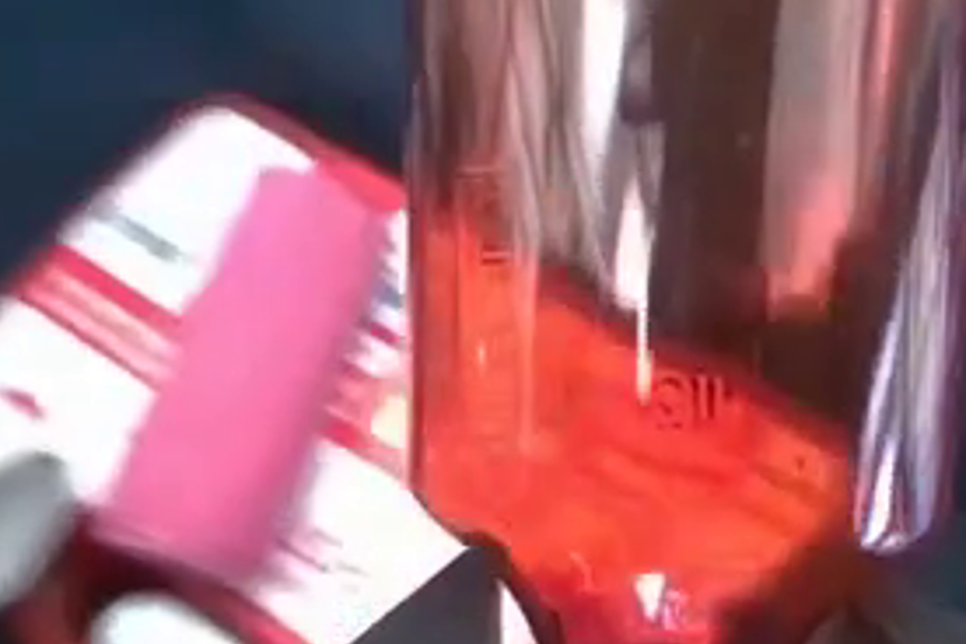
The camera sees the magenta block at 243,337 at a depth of 30.2 cm.
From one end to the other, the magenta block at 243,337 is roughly 11.6 cm.
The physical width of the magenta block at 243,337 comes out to 4.2 cm.
